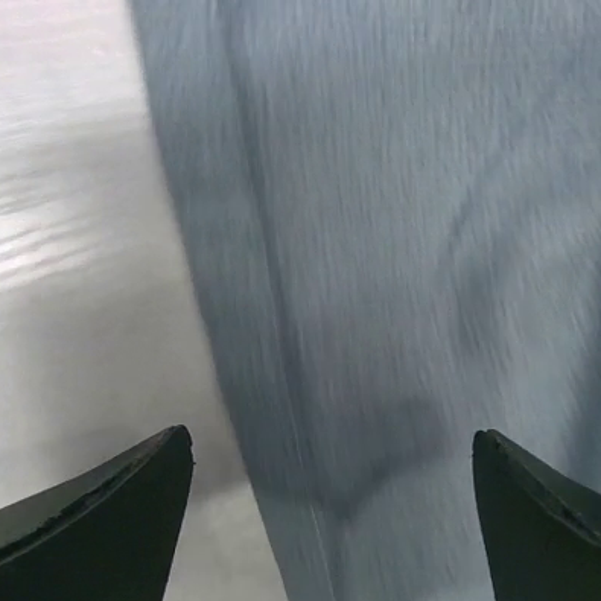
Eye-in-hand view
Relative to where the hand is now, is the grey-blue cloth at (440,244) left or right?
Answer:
Right
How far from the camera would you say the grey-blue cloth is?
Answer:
6.8 inches
